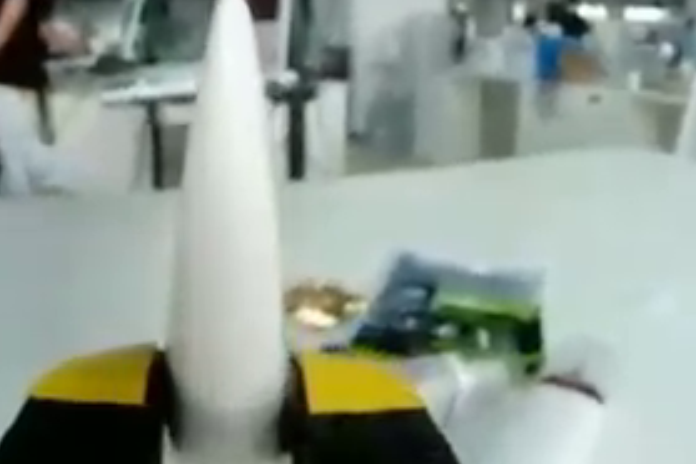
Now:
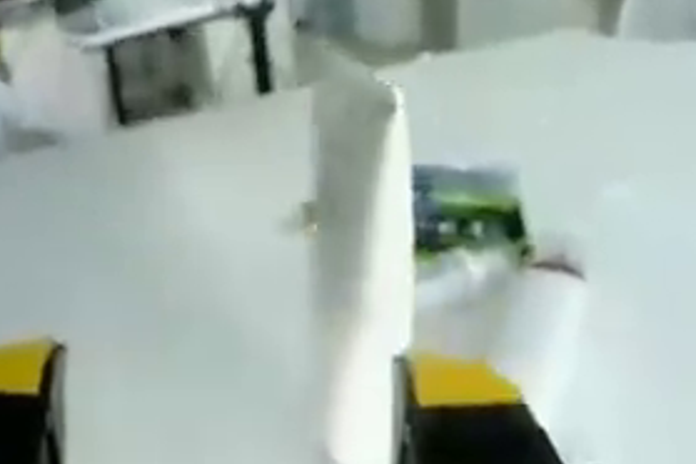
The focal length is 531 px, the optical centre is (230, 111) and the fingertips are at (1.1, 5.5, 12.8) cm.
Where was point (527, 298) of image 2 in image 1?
[529, 415]
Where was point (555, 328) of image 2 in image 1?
[562, 448]
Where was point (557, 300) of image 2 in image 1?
[568, 420]
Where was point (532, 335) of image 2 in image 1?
[533, 453]
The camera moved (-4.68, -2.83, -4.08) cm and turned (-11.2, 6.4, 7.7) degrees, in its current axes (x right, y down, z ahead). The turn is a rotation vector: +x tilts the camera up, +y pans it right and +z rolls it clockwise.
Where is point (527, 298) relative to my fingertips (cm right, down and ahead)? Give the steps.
Same point in image 1: (529, 415)
Lens distortion: large, but it has little effect on this depth
With the camera's turn undone = (529, 415) rotated by (11.2, -6.4, -7.7) degrees = (462, 245)
Shift in x = 462 - 527 = -65 px
Pixels from centre = 462 - 230 = 232 px
Depth = (focal length × move right - pixels from centre × move ahead) / shift = (531 × (-4.68) - 232 × (-4.08)) / (-65) = (-2485.08 - (-946.56)) / (-65) = -1538.52 / (-65) = 23.7 cm
Right of the camera ≈ 15.7 cm
Down from the camera ≈ 9.9 cm
From the fingertips = (right, down, depth) - fingertips = (15.7, 9.9, 23.7) - (1.1, 5.5, 12.8) = (14.6, 4.4, 10.9) cm
Between the fingers? no
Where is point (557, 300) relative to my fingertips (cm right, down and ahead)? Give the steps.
Same point in image 1: (568, 420)
Lens distortion: large, but it has little effect on this depth
With the camera's turn undone = (568, 420) rotated by (11.2, -6.4, -7.7) degrees = (494, 244)
Shift in x = 494 - 557 = -63 px
Pixels from centre = 494 - 230 = 264 px
Depth = (focal length × move right - pixels from centre × move ahead) / shift = (531 × (-4.68) - 264 × (-4.08)) / (-63) = (-2485.08 - (-1077.12)) / (-63) = -1407.96 / (-63) = 22.3 cm
Right of the camera ≈ 16.8 cm
Down from the camera ≈ 9.8 cm
From the fingertips = (right, down, depth) - fingertips = (16.8, 9.8, 22.3) - (1.1, 5.5, 12.8) = (15.7, 4.3, 9.5) cm
Between the fingers? no
